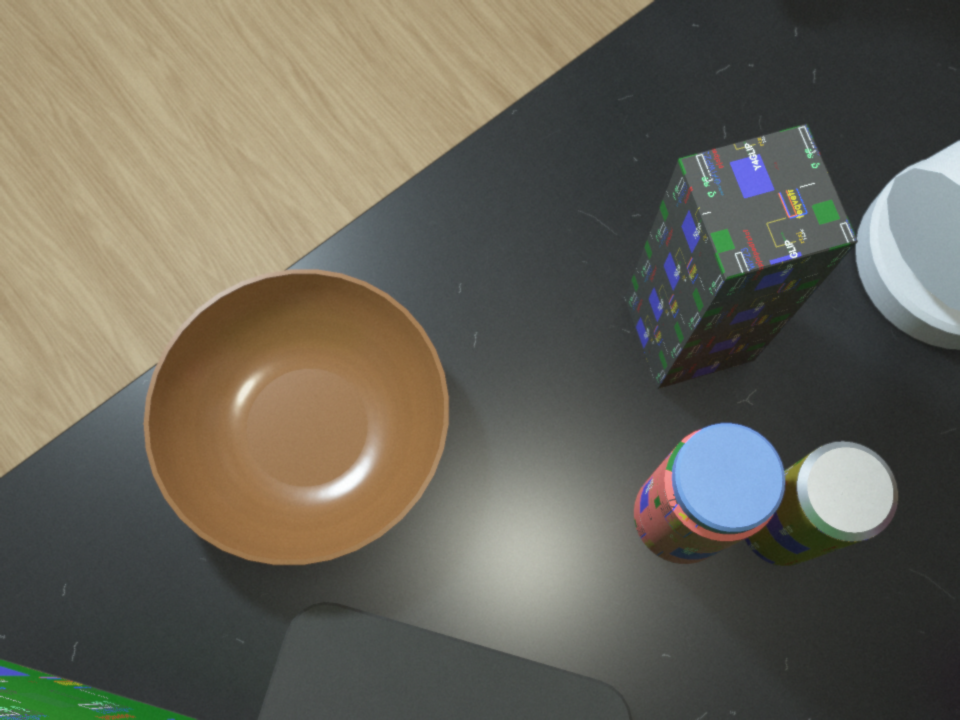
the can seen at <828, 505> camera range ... 55.3 centimetres
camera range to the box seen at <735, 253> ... 51.8 centimetres
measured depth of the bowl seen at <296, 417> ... 69.9 centimetres
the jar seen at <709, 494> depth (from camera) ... 54.6 centimetres
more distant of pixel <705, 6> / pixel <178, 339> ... pixel <705, 6>
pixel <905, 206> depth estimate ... 65.5 centimetres
